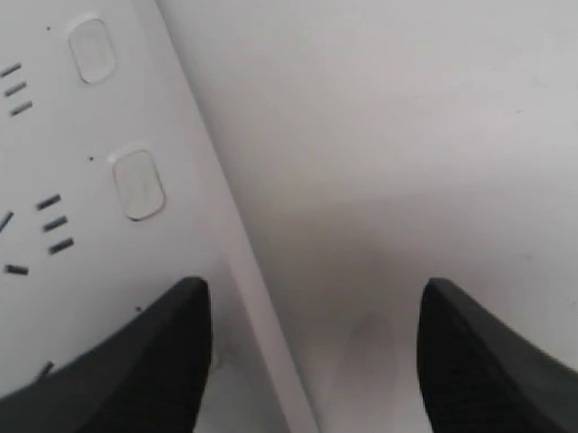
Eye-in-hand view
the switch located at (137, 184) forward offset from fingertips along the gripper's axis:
3.3cm
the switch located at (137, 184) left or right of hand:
Left
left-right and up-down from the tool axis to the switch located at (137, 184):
4.5cm left and 2.6cm up
